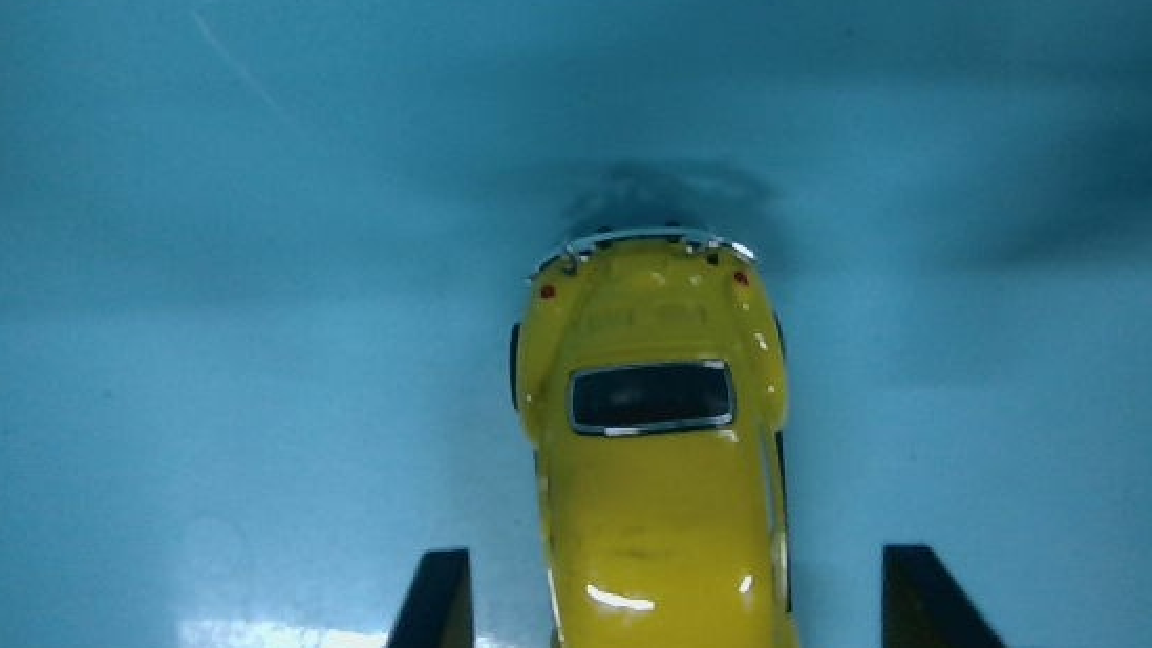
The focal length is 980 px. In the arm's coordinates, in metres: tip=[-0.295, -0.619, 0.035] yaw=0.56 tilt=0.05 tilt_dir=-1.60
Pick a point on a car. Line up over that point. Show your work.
Car: at (647, 344)
Going straight down, the gripper lands at: (674, 592)
Error right in the picture ≈ -0.004 m
Error up in the picture ≈ 0.043 m
Picture right, in the arm's axes = (cos(yaw), sin(yaw)) = (cos(0.56), sin(0.56)) = (0.847, 0.531)
Picture up, in the arm's axes = (-sin(yaw), cos(yaw)) = (-0.531, 0.847)
Move = error right × picture right + error up × picture up = -0.004 × (0.847, 0.531) + 0.043 × (-0.531, 0.847) = (-0.026, 0.034) m
Target = tip + move = (-0.295, -0.619) + (-0.026, 0.034) = (-0.321, -0.585) m
Length of the move = √((-0.026)² + 0.034²) = 0.043 m
Lined up already (within 0.02 m)? 0.043 ≥ 0.02, so no
